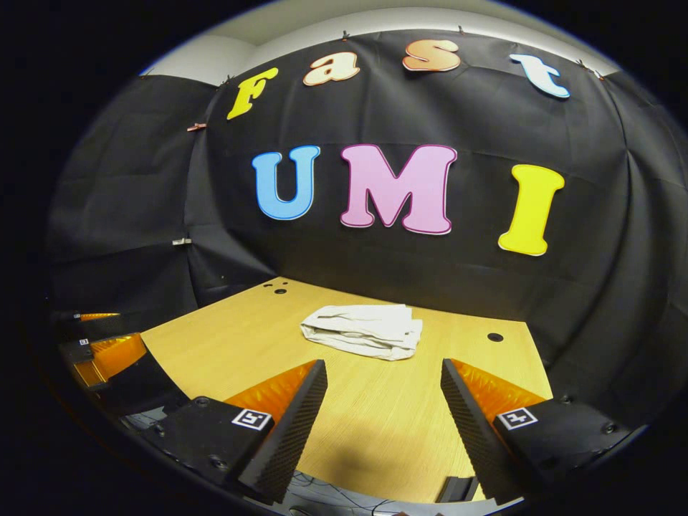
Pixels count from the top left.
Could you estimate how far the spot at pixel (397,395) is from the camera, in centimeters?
The z-distance from the camera to the spot at pixel (397,395) is 39.4 cm.
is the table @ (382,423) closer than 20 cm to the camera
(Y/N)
N
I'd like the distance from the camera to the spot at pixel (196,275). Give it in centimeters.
The distance from the camera to the spot at pixel (196,275) is 107.9 cm.
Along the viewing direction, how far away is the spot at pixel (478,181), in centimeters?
Relative to the camera, the spot at pixel (478,181) sits at a depth of 55.0 cm.
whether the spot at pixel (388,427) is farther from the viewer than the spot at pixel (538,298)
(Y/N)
N
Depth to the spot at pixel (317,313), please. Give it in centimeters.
The distance between the lens and the spot at pixel (317,313) is 67.1 cm.
